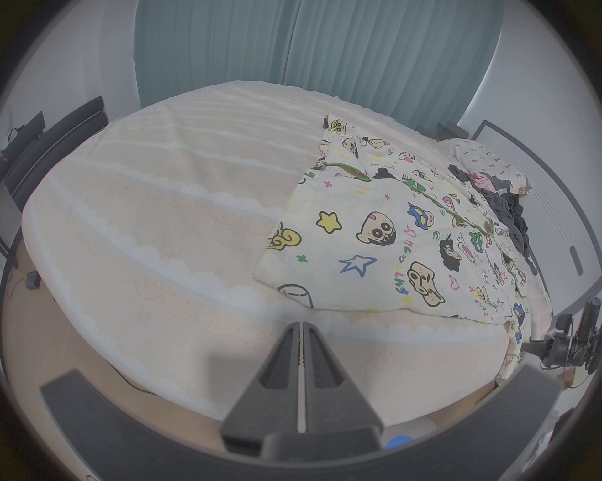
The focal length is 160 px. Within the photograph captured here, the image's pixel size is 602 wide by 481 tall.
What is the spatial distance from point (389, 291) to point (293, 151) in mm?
229

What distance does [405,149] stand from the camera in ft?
1.381

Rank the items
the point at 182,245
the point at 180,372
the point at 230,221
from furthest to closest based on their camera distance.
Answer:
1. the point at 230,221
2. the point at 182,245
3. the point at 180,372

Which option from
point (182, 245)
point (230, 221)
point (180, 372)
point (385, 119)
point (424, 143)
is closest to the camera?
point (180, 372)

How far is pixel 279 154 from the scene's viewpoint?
21.9 cm

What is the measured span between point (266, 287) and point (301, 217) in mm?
70

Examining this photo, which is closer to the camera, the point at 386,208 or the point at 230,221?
the point at 230,221

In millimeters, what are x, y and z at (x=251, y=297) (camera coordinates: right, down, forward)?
(-31, 37, 99)

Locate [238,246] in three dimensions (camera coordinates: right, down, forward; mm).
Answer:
(-46, 4, 119)

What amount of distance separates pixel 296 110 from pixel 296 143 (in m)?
0.263

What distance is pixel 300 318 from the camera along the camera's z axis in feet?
0.319

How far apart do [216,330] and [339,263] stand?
97 millimetres

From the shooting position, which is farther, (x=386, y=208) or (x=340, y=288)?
(x=386, y=208)

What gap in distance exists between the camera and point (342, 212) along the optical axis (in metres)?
0.158

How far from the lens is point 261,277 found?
0.354 ft

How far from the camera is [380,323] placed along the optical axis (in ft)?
0.337

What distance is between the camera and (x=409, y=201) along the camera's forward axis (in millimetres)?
197

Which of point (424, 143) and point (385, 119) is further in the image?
point (385, 119)

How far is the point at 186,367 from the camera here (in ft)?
0.221

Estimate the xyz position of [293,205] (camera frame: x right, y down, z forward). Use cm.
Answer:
(-0.7, -3.4, 15.3)

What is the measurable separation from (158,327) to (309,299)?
3.94 inches

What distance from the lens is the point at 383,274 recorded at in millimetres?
126

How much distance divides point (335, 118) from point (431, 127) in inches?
69.51
